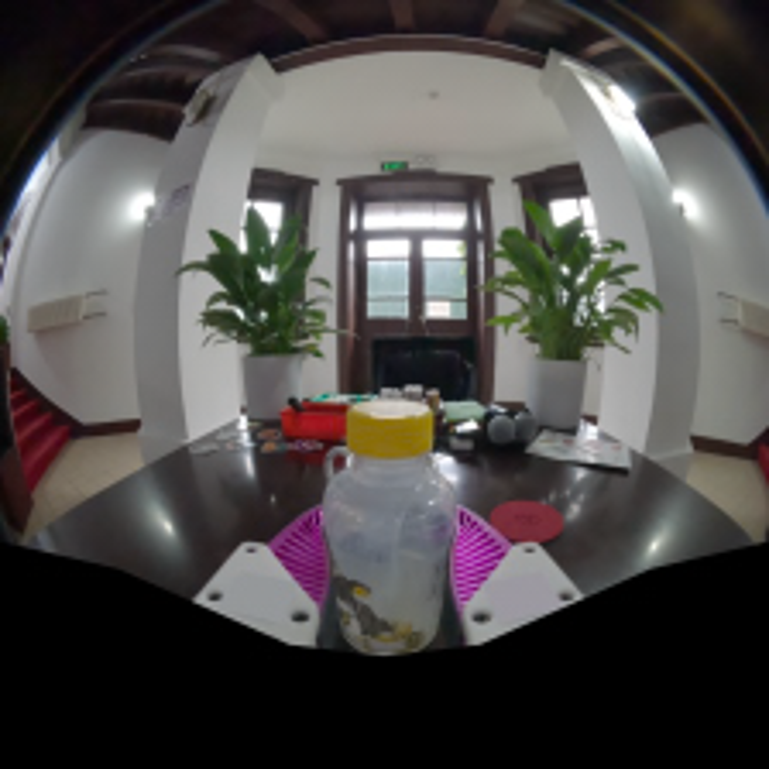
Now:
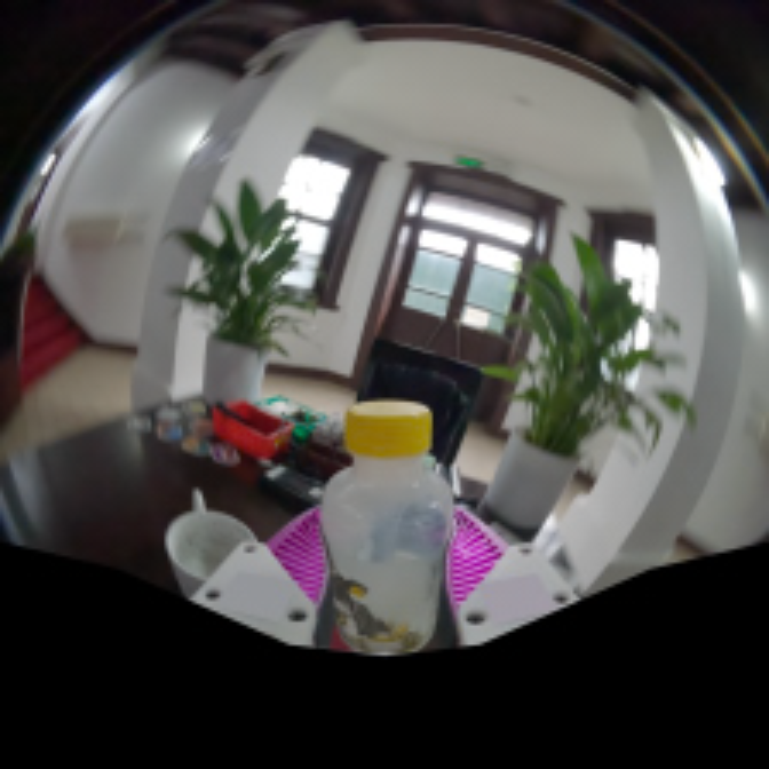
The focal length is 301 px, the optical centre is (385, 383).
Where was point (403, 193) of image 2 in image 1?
[340, 212]
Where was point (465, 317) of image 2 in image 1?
[428, 311]
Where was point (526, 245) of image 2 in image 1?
[466, 228]
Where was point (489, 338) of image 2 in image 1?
[455, 323]
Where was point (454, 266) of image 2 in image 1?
[404, 266]
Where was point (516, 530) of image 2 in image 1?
[562, 430]
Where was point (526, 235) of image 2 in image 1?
[464, 219]
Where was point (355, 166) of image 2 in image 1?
[289, 198]
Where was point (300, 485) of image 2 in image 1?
hidden
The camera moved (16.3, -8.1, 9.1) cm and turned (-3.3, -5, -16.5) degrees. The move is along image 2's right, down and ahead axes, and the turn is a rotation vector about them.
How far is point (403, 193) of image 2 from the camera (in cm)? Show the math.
Match in image 1: (340, 212)
Lens distortion: too large to triangulate
Estimated depth ≈ 304.5 cm
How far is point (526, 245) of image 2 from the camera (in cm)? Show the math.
Match in image 1: (466, 228)
Lens distortion: too large to triangulate
Estimated depth ≈ 308.7 cm
